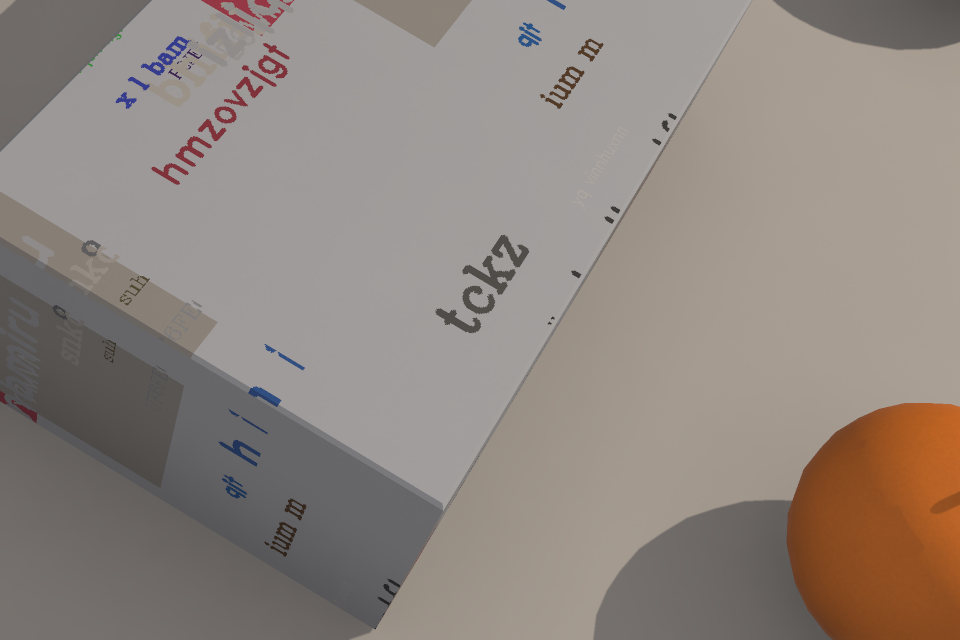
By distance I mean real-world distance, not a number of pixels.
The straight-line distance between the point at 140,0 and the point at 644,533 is 7.4 in.
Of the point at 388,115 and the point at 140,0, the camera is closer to the point at 388,115.
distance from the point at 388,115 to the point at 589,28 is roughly 2.3 in
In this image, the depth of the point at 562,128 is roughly 13.7 in.
